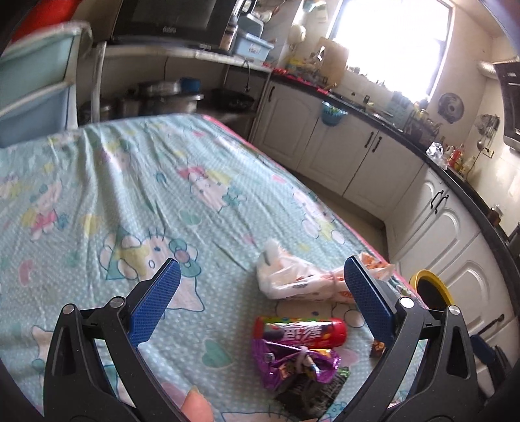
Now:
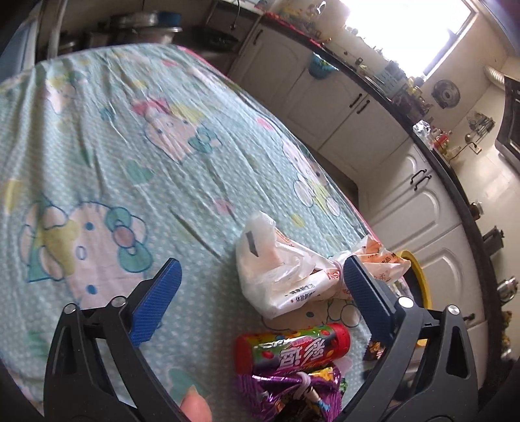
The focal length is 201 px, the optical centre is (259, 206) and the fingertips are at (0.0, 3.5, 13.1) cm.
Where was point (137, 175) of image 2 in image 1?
[189, 219]
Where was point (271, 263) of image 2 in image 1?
[278, 268]
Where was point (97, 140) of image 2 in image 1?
[156, 195]
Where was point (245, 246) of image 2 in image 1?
[262, 261]
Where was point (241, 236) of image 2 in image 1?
[260, 255]
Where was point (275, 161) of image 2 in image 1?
[286, 207]
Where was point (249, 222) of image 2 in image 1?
[263, 245]
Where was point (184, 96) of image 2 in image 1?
[215, 163]
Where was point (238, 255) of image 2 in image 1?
[258, 268]
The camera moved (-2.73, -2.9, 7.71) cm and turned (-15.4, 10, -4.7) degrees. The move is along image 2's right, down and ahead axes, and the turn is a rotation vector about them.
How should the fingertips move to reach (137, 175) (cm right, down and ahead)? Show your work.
Match in image 1: (189, 219)
Lens distortion: too large to triangulate
Estimated depth ≈ 14.5 cm
Right of the camera ≈ -10.3 cm
Down from the camera ≈ -2.7 cm
From the fingertips = (right, down, depth) − fingertips = (-10.3, -2.7, 14.5) − (0.0, 3.5, 13.1) = (-10.3, -6.2, 1.4) cm
Would the fingertips close on that exact spot? no
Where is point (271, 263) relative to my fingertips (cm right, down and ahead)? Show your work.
Match in image 1: (278, 268)
Lens distortion: small
Without the rotation = (278, 268) rotated by (15.4, -10, 4.7) degrees = (240, 212)
Parallax in y = 212 − 263 = -51 px
Pixels from centre = 212 − 206 = 6 px
Depth = (focal length × move down − pixels from centre × move ahead) ÷ parallax = (201 × (-2.9) − 6 × 7.71) ÷ (-51) = (-582.9 − 46.26) ÷ (-51) = -629.16 ÷ (-51) = 12.3 cm
Right of the camera = (x − centre x) × depth ÷ focal length = (271 − 259) × 12.3 ÷ 201 = 0.7 cm
Down from the camera = (y − centre y) × depth ÷ focal length = (263 − 206) × 12.3 ÷ 201 = 3.5 cm
From the fingertips = (right, down, depth) − fingertips = (0.7, 3.5, 12.3) − (0.0, 3.5, 13.1) = (0.7, 0.0, -0.8) cm
Would the fingertips close on that exact spot? yes
